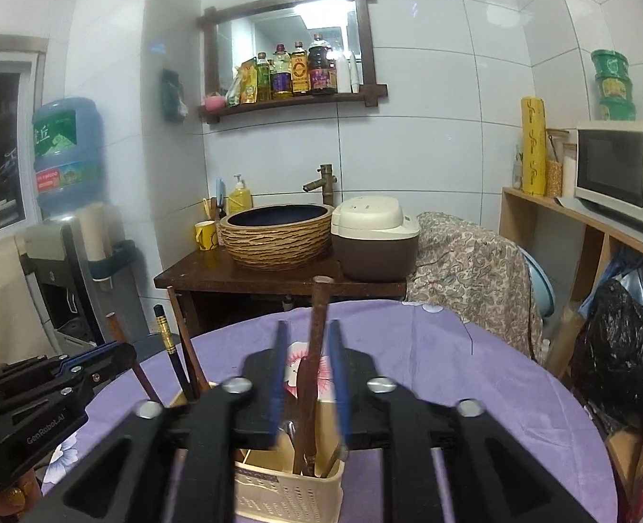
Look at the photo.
Let me know the depth of the spot at column 487, row 306. (in millimetres) A rough figure will do. I'd estimate 708 mm.
i need the depth for the spot at column 530, row 177
(in millimetres) A rough figure will do. I'd estimate 813 mm.
Let me know the depth of the spot at column 393, row 292. (in millimetres) A rough figure will do. Around 732 mm.
Estimate the camera's range to the spot at column 115, row 417. (in millimetres) A rough figure will do. Approximately 313 mm.
distance from camera to the spot at column 474, row 184 in millimetres? A rough figure will do. Depth: 1038 mm.
the camera and the spot at column 224, row 221 more than 500 mm apart? Yes or no? yes
